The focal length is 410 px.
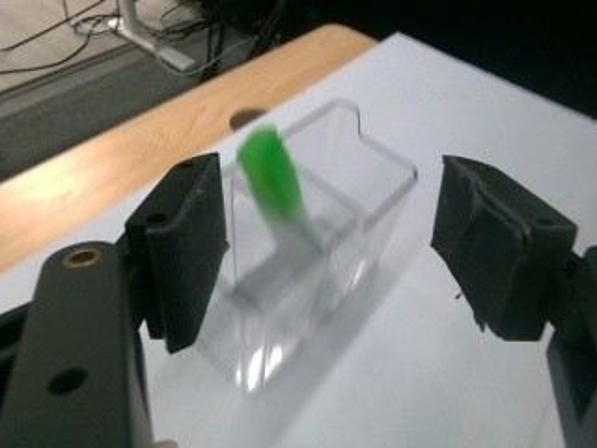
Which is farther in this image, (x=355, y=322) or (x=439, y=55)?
(x=439, y=55)

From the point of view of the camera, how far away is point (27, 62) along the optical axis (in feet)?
5.016

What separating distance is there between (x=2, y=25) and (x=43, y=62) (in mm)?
355

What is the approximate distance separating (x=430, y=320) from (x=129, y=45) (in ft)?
5.914

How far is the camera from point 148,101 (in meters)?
1.440

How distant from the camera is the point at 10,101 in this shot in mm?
1367

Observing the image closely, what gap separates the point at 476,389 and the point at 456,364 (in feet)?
0.055

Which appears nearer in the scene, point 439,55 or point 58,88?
point 439,55

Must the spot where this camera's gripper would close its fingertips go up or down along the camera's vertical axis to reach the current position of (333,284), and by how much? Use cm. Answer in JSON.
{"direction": "down", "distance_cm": 3.7}

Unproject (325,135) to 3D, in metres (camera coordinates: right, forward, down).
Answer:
(0.016, 0.242, -0.053)

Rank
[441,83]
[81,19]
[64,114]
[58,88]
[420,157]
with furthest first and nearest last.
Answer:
[81,19]
[58,88]
[64,114]
[441,83]
[420,157]

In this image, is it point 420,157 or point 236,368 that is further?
point 420,157

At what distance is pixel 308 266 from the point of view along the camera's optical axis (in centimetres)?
16.7

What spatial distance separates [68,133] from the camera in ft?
4.242

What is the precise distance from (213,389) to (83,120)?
1.373 meters

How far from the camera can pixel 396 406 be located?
0.222 meters

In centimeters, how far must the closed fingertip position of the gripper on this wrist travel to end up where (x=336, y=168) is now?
15.2

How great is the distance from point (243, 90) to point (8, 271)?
0.921ft

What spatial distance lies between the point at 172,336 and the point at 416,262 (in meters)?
0.228

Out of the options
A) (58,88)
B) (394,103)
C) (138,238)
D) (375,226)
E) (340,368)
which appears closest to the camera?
(138,238)

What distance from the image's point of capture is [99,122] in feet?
4.413

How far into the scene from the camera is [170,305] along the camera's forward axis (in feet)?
0.277

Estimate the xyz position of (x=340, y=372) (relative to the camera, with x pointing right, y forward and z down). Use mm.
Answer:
(24, 232, 85)

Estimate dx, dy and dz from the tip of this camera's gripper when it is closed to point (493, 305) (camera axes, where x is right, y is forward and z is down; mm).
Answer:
(37, -18, 23)

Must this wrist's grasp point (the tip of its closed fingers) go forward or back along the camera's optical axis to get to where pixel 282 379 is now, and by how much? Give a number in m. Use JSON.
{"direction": "forward", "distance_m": 0.119}

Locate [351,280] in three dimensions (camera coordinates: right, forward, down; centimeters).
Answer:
(3.3, 24.8, 3.5)

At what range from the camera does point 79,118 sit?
4.423 ft
